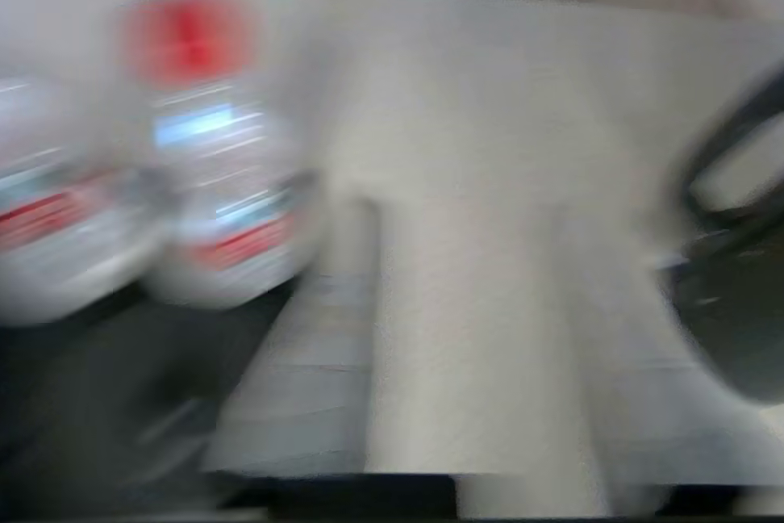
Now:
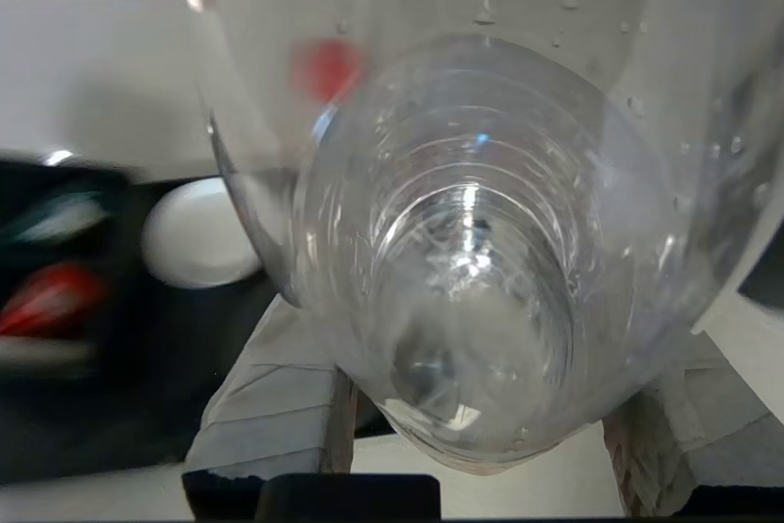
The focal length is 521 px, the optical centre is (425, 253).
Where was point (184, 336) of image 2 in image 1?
[17, 356]
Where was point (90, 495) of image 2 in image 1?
out of view
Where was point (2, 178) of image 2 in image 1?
out of view
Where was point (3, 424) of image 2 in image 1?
out of view
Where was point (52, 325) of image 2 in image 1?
out of view
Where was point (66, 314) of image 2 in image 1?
out of view
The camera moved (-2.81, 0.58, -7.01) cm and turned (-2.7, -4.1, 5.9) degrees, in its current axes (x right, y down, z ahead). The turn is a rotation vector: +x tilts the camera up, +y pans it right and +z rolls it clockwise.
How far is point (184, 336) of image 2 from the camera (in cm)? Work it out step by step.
Match in image 1: (17, 356)
Lens distortion: small
With the camera's turn undone = (17, 356) rotated by (2.7, 4.1, -5.9) degrees = (88, 363)
Parallax in x = 88 - 184 = -96 px
Pixels from centre = 88 - 425 = -337 px
Depth = (focal length * move right - pixels from centre * move ahead) / parallax = (521 * (-2.81) - (-337) * (-7.01)) / (-96) = (-1464.01 - 2362.37) / (-96) = -3826.38 / (-96) = 39.9 cm
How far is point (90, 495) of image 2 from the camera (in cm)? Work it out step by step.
Match in image 1: out of view, so can't triangulate
Estimated depth ≈ 35.4 cm
